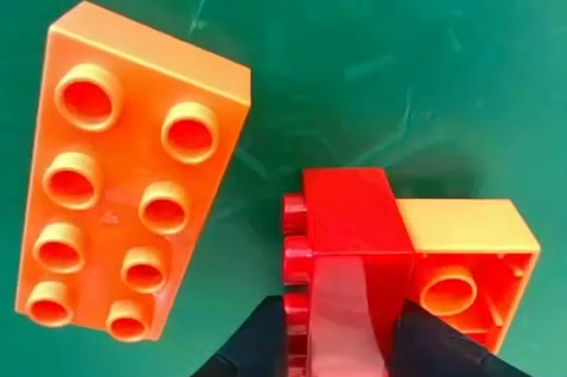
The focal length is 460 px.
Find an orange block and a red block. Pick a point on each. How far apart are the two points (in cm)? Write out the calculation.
Orange block: at (144, 96), depth ≈ 7.2 cm
Red block: at (348, 242), depth ≈ 8.7 cm
Offset in the image plane ≈ 4.1 cm
Depth offset = 8.7 - 7.2 = 1.5 cm
Total distance = sqrt(offset in the image plane^2 + depth offset^2) = sqrt(4.1^2 + 1.5^2) = 4.4 cm
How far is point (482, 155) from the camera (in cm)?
10.6
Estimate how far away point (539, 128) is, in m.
0.103
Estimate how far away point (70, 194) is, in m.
0.080
